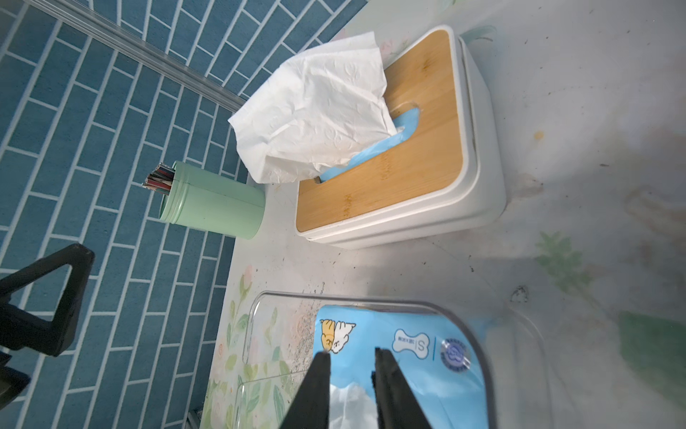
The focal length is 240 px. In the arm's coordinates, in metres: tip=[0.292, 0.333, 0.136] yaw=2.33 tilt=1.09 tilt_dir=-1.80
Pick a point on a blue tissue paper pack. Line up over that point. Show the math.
Blue tissue paper pack: pixel (430, 346)
Going straight down, the gripper lands at: (420, 350)
Offset right in the picture ≈ 0.005 m
Offset up in the picture ≈ 0.002 m
Picture right, in the arm's axes = (cos(yaw), sin(yaw)) = (cos(2.33), sin(2.33)) = (-0.688, 0.725)
Picture up, in the arm's axes = (-sin(yaw), cos(yaw)) = (-0.725, -0.688)
Move = offset right · picture right + offset up · picture up = 0.005 · (-0.688, 0.725) + 0.002 · (-0.725, -0.688) = (-0.005, 0.002) m
Goal = tip + move = (0.292, 0.333) + (-0.005, 0.002) = (0.287, 0.335) m
Length of the move = √((-0.005)² + 0.002²) = 0.005 m
Lined up before moving (within 0.02 m)? 0.005 < 0.02, so yes
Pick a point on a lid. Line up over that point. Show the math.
Lid: pixel (422, 166)
Going straight down, the gripper lands at: (420, 350)
Offset right in the picture ≈ 0.014 m
Offset up in the picture ≈ 0.101 m
Picture right, in the arm's axes = (cos(yaw), sin(yaw)) = (cos(2.33), sin(2.33)) = (-0.688, 0.725)
Picture up, in the arm's axes = (-sin(yaw), cos(yaw)) = (-0.725, -0.688)
Move = offset right · picture right + offset up · picture up = 0.014 · (-0.688, 0.725) + 0.101 · (-0.725, -0.688) = (-0.083, -0.059) m
Goal = tip + move = (0.292, 0.333) + (-0.083, -0.059) = (0.209, 0.274) m
Length of the move = √((-0.083)² + (-0.059)²) = 0.102 m
Lined up before moving (within 0.02 m)? 0.102 ≥ 0.02, so no
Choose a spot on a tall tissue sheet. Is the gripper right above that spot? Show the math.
Tall tissue sheet: pixel (315, 115)
Going straight down, the gripper lands at: (420, 350)
Offset right in the picture ≈ -0.035 m
Offset up in the picture ≈ 0.141 m
Picture right, in the arm's axes = (cos(yaw), sin(yaw)) = (cos(2.33), sin(2.33)) = (-0.688, 0.725)
Picture up, in the arm's axes = (-sin(yaw), cos(yaw)) = (-0.725, -0.688)
Move = offset right · picture right + offset up · picture up = -0.035 · (-0.688, 0.725) + 0.141 · (-0.725, -0.688) = (-0.078, -0.122) m
Goal = tip + move = (0.292, 0.333) + (-0.078, -0.122) = (0.214, 0.211) m
Length of the move = √((-0.078)² + (-0.122)²) = 0.145 m
Lined up (within 0.02 m)? 0.145 ≥ 0.02, so no
